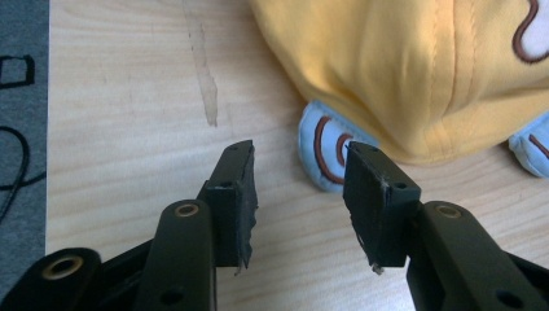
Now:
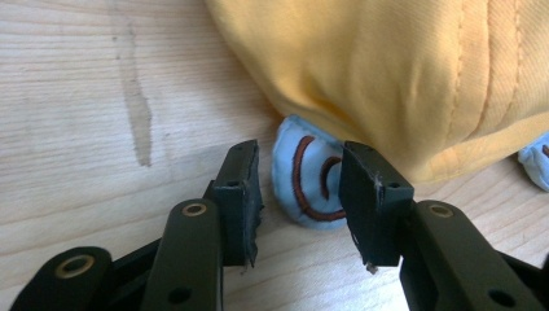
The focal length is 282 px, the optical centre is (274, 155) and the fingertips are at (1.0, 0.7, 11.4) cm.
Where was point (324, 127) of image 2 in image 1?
[339, 110]
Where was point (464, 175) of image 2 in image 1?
[459, 157]
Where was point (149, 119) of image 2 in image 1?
[215, 92]
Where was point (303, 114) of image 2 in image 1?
[323, 99]
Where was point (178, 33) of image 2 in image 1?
[235, 31]
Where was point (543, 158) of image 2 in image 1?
[529, 145]
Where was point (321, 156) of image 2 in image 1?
[337, 131]
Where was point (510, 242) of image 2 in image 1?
[505, 225]
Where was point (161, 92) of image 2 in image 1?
[223, 74]
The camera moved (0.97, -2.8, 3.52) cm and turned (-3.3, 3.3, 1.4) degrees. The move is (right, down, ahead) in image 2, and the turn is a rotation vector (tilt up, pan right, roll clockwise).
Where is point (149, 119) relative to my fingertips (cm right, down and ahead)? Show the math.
Same point in image 1: (215, 92)
Lens distortion: small
Without the rotation = (215, 92) rotated by (3.3, -3.3, -1.4) degrees = (195, 75)
Disparity in x = 195 − 149 = 46 px
Pixels from centre = 195 − 274 = -79 px
Depth = (focal length × move right − pixels from centre × move ahead) ÷ disparity = (282 × 0.97 − (-79) × 3.52) ÷ 46 = (273.54 − (-278.08)) ÷ 46 = 551.62 ÷ 46 = 12.0 cm
Right of the camera = (x − centre x) × depth ÷ focal length = (149 − 274) × 12.0 ÷ 282 = -5.3 cm
Down from the camera = (y − centre y) × depth ÷ focal length = (119 − 155) × 12.0 ÷ 282 = -1.5 cm
Offset = (right, down, depth) − fingertips = (-5.3, -1.5, 12.0) − (1.0, 0.7, 11.4) = (-6.3, -2.2, 0.6) cm
Would closing now pinch that exact spot? no
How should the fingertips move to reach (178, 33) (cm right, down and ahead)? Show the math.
Same point in image 1: (235, 31)
Lens distortion: small
Without the rotation = (235, 31) rotated by (3.3, -3.3, -1.4) degrees = (214, 11)
Disparity in x = 214 − 178 = 36 px
Pixels from centre = 214 − 274 = -60 px
Depth = (focal length × move right − pixels from centre × move ahead) ÷ disparity = (282 × 0.97 − (-60) × 3.52) ÷ 36 = (273.54 − (-211.2)) ÷ 36 = 484.74 ÷ 36 = 13.5 cm
Right of the camera = (x − centre x) × depth ÷ focal length = (178 − 274) × 13.5 ÷ 282 = -4.6 cm
Down from the camera = (y − centre y) × depth ÷ focal length = (33 − 155) × 13.5 ÷ 282 = -5.8 cm
Offset = (right, down, depth) − fingertips = (-4.6, -5.8, 13.5) − (1.0, 0.7, 11.4) = (-5.6, -6.5, 2.1) cm
Would closing now pinch that exact spot? no
